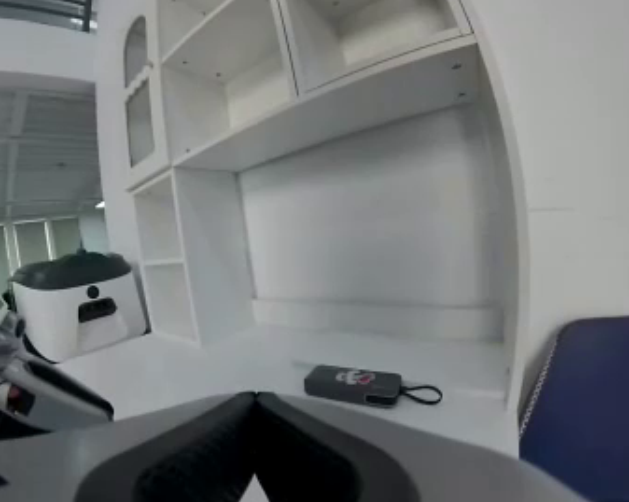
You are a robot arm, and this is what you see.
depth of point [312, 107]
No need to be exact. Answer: 0.48 m.
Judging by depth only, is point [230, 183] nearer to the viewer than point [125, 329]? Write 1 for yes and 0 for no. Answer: 1
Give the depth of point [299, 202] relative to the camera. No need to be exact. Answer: 0.78 m.
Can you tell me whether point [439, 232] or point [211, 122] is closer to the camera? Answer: Point [439, 232].
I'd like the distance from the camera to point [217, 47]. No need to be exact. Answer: 0.65 m.
